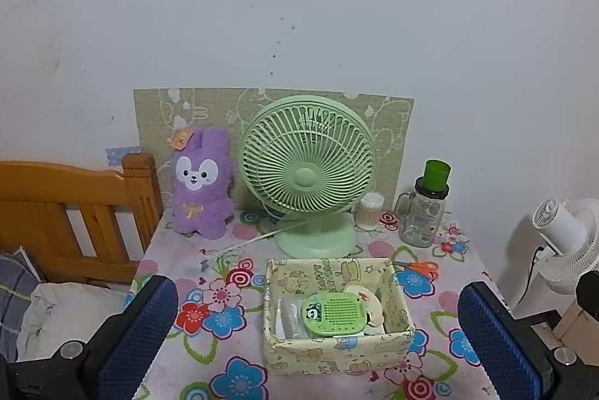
[request] which way does the patterned storage box at (304, 277) need to move to get to the purple plush at (203, 165)? left or right?
[reply] left
[request] Going by the photo, to move the purple plush at (203, 165) to where the green desk fan at (306, 153) is, would you go right or left?
[reply] right
[request] The patterned storage box at (304, 277) won't move. To reach it, does the green desk fan at (306, 153) go up or down in the image?
[reply] down
[request] Picture-wise, does getting the purple plush at (203, 165) to the patterned storage box at (304, 277) require moving it down or up?
[reply] down
